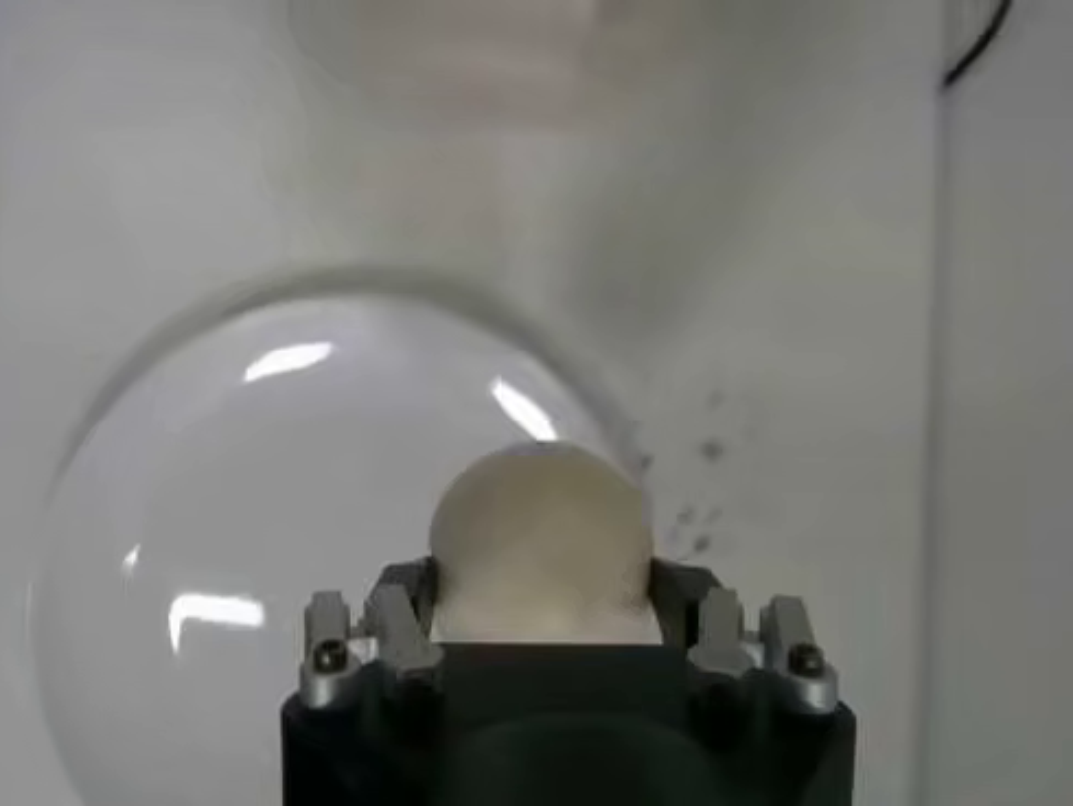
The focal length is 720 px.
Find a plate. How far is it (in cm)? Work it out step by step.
Pixel: (195, 526)
Endpoints: (62, 741), (463, 319)
Apparent size = √((463 - 62)² + (741 - 319)²) = 582 px
Real size ≈ 28.2 cm
Distance = focal length × real size / apparent size = 720 × 28.2 / 582 = 34.9 cm
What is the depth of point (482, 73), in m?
0.388
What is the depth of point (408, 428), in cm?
37.2
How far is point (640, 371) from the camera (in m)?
0.396
